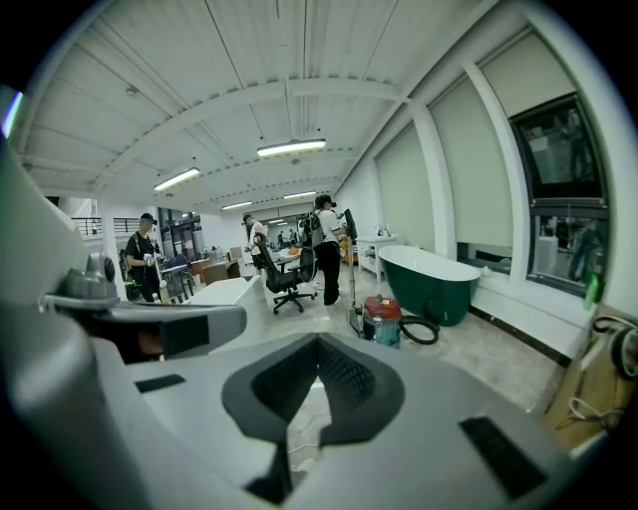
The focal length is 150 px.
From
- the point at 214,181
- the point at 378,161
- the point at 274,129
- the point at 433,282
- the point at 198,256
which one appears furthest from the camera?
the point at 198,256

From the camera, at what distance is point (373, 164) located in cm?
301.0

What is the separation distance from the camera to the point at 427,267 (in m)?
1.645

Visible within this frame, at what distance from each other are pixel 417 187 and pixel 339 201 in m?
3.859

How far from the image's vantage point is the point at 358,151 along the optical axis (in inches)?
119.99

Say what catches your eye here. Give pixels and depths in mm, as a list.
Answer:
- floor nozzle (355, 322): 1040 mm

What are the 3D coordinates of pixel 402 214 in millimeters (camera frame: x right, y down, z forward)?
(1530, -778, 2546)

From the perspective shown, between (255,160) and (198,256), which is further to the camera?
(198,256)

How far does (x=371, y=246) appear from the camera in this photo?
2.732 metres

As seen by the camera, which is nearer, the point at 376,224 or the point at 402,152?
the point at 402,152

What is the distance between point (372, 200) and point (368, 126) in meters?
1.590

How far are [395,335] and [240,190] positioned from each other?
5.574m

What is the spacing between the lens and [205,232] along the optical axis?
187.43 inches

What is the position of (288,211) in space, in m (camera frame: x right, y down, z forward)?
(-1.115, -1.594, 5.167)

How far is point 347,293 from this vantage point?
236.5cm

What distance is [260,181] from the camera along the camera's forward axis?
166.47 inches

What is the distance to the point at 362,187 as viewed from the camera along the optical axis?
11.998ft

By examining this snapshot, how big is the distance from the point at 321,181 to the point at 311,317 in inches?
182.89
